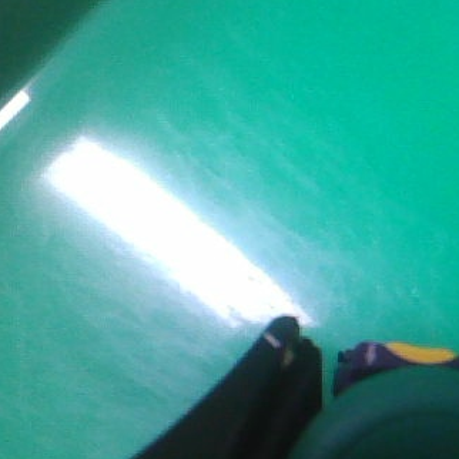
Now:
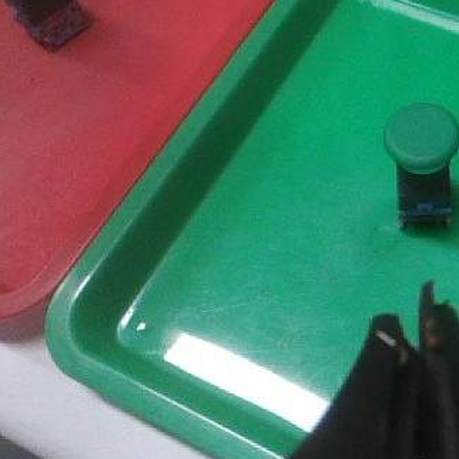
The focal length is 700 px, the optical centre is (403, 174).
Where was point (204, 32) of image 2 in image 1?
out of view
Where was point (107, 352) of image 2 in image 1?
out of view
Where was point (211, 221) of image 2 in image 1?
out of view
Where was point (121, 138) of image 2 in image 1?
out of view
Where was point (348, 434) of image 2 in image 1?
on the gripper
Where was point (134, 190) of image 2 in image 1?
out of view
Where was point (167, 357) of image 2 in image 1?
out of view
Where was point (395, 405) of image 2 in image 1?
on the gripper
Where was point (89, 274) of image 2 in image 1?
out of view
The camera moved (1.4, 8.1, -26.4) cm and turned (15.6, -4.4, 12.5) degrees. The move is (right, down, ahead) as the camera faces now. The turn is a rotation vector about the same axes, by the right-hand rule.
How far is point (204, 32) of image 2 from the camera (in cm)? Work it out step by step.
In image 1: out of view, so can't triangulate
Estimated depth ≈ 47.2 cm
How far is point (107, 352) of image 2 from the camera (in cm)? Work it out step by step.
In image 1: out of view, so can't triangulate
Estimated depth ≈ 35.2 cm
